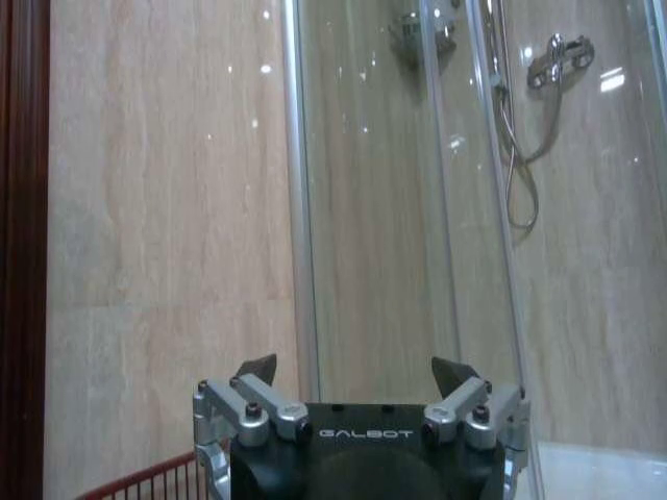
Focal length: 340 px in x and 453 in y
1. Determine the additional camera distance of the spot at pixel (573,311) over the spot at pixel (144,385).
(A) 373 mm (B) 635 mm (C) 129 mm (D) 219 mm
(B)
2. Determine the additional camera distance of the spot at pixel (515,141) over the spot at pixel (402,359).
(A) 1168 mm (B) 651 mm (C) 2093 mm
(B)
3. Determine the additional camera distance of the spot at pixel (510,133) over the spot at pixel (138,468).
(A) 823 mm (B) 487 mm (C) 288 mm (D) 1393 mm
(A)
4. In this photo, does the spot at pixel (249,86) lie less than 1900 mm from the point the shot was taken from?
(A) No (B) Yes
(B)
